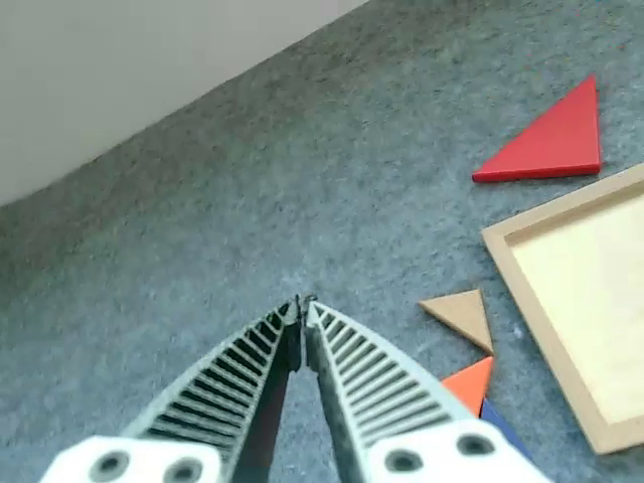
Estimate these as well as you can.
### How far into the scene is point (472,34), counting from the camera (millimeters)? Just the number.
349

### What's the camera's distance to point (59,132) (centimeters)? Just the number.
46.6

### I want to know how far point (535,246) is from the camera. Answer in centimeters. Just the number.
24.8

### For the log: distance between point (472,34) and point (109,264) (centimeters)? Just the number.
35.6

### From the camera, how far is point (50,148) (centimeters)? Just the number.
47.8

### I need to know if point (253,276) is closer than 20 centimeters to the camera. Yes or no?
no

